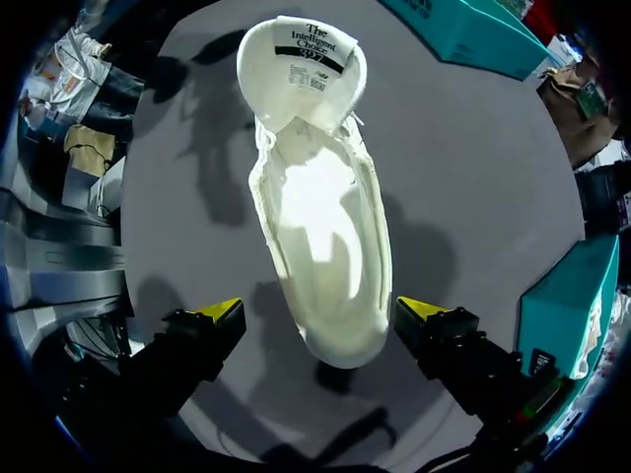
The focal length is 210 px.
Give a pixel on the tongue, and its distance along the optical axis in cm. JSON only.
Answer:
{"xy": [302, 50], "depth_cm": 7.5}

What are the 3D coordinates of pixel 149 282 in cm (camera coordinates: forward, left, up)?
(22.7, 25.6, -8.2)

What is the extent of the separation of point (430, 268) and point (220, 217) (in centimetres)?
24.9

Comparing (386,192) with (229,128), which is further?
(229,128)

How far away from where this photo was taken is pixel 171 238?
0.756ft

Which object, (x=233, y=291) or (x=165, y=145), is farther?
(x=165, y=145)

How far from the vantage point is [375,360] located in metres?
0.200

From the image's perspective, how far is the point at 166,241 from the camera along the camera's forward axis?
0.231 meters

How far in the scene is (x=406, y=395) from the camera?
0.190 meters

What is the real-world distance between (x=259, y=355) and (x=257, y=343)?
1.7cm

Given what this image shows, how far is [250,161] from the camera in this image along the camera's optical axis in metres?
0.232

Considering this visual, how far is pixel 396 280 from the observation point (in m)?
0.208

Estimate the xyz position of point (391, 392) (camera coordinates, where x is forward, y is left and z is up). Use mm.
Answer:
(193, -91, -211)

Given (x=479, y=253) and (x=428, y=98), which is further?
(x=428, y=98)

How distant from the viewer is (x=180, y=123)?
0.821 feet

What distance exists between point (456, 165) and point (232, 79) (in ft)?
1.164

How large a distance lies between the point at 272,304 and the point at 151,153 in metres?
0.315

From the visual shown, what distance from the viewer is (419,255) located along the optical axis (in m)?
0.209
